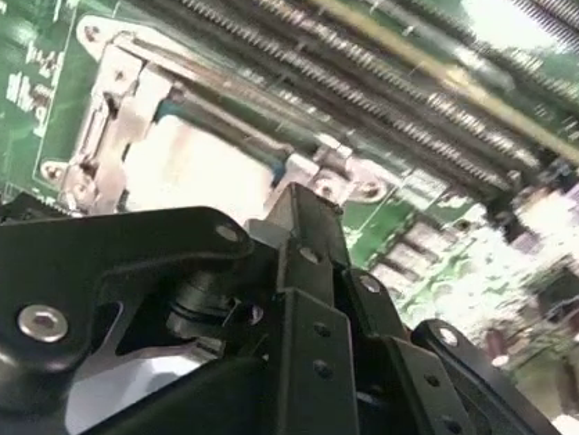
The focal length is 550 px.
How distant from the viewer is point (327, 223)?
150 mm

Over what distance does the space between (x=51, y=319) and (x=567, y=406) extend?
6.83 inches

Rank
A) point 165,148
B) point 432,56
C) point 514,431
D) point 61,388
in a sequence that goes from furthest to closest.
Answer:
point 165,148 → point 432,56 → point 514,431 → point 61,388

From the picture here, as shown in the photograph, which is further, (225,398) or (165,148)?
(165,148)

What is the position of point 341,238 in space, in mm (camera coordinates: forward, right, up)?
(149, 14, -6)

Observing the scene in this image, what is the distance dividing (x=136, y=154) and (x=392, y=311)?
9.7 cm

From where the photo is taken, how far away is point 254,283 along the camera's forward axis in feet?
0.387

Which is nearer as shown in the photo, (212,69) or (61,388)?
(61,388)

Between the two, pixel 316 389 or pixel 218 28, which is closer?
pixel 316 389

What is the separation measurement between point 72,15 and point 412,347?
132mm

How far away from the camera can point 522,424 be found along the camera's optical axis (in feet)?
0.336

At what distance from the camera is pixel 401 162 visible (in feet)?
0.554

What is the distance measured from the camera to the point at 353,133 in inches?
6.48

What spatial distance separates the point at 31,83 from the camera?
6.83 inches

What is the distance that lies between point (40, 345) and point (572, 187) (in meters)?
0.132

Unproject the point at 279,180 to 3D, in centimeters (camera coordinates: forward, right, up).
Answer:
(17.2, -0.3, 1.1)

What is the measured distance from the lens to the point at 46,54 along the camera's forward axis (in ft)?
0.547

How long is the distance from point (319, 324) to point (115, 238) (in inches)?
1.52

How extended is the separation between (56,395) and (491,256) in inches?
5.90

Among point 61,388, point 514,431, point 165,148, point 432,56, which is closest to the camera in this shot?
point 61,388

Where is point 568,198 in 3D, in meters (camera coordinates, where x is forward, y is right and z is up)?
(0.146, 0.073, 0.005)

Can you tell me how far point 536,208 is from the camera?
15.2cm

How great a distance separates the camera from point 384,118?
0.159m
